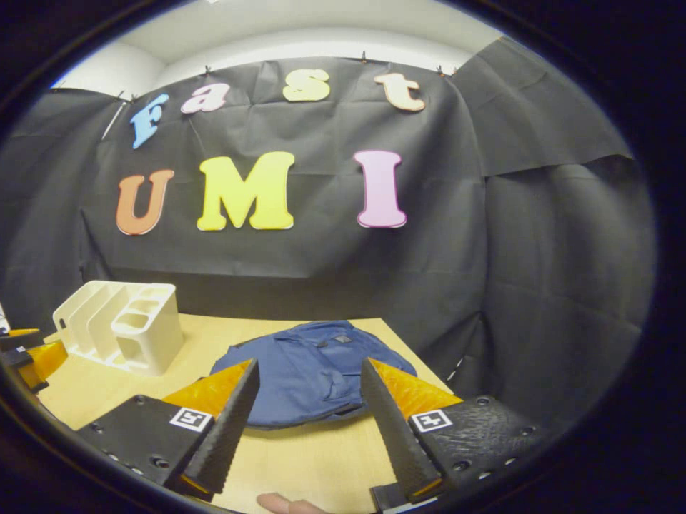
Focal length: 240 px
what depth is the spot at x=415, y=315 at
31.3 inches.
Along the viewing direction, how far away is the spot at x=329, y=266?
29.4 inches.
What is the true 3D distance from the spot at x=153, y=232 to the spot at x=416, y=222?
37.1 inches.
